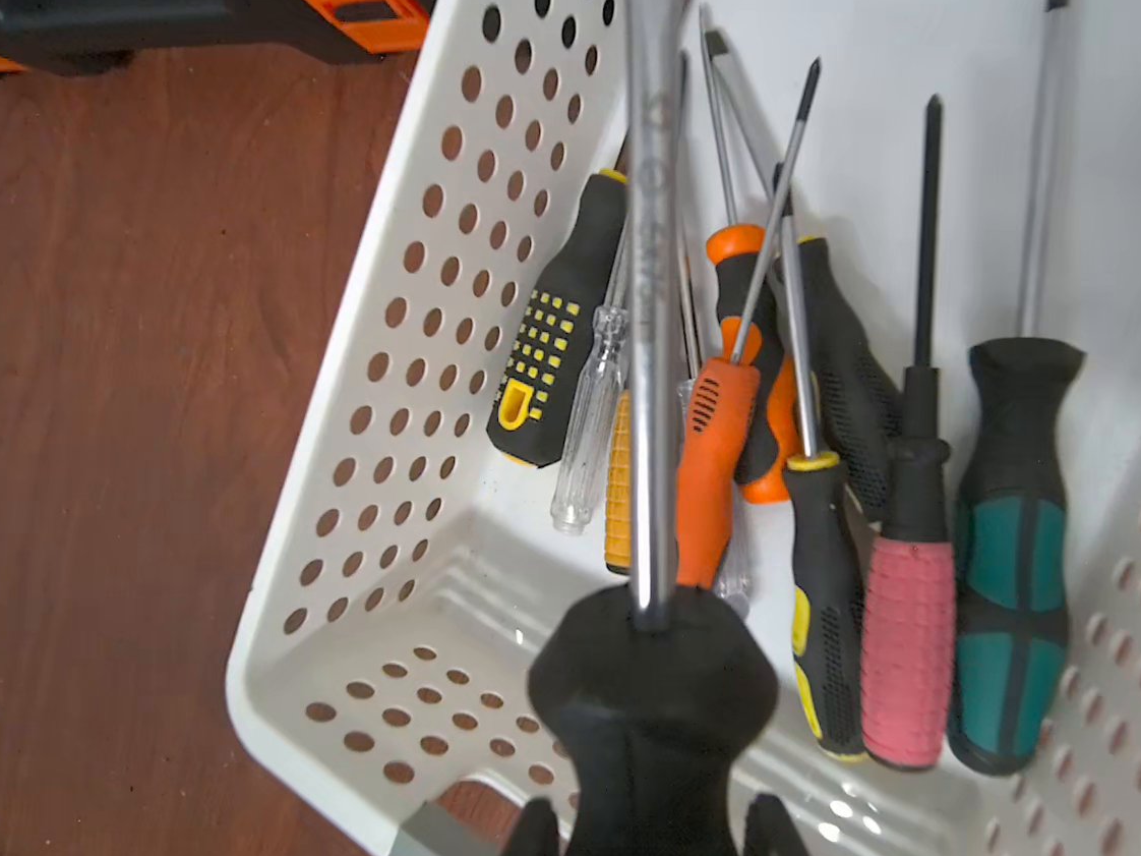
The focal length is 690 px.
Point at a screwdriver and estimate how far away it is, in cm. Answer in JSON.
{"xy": [1012, 508], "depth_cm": 17.6}
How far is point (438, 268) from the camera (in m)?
0.20
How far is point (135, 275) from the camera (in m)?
0.32
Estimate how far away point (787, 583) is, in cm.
22.1
